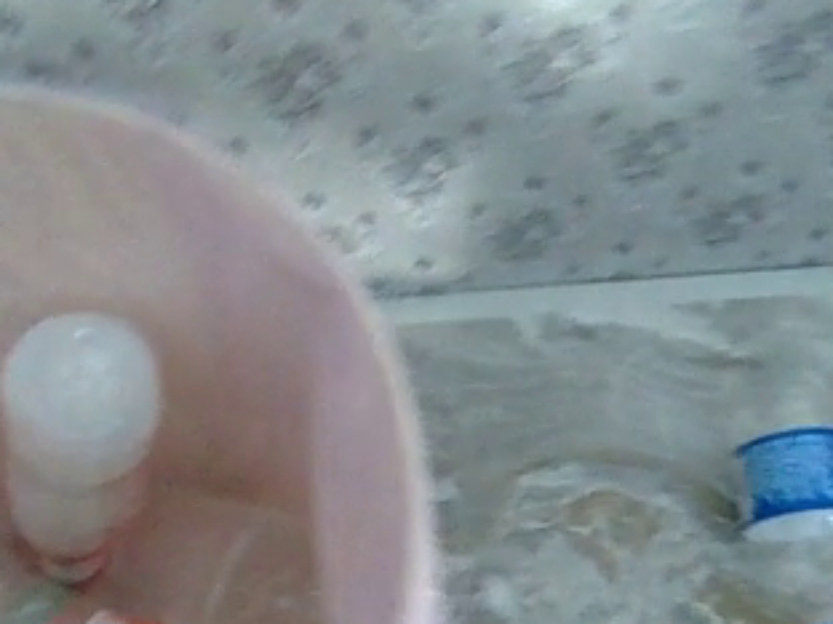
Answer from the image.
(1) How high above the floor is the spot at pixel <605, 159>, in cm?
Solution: 9.8 centimetres
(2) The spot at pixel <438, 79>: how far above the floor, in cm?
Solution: 16.1 centimetres
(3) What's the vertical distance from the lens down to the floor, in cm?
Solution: 51.8 centimetres
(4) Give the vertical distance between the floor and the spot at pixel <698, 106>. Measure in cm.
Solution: 13.2 centimetres
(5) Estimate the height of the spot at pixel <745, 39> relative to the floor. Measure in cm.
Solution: 17.4 centimetres
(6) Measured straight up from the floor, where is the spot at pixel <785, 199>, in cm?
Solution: 5.3 centimetres
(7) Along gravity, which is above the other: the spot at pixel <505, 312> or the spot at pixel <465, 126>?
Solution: the spot at pixel <465, 126>
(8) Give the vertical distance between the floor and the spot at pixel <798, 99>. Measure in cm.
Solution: 13.1 centimetres
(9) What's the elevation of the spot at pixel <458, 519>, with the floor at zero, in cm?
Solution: 0.0 centimetres
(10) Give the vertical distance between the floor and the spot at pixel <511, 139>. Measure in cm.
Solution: 11.8 centimetres
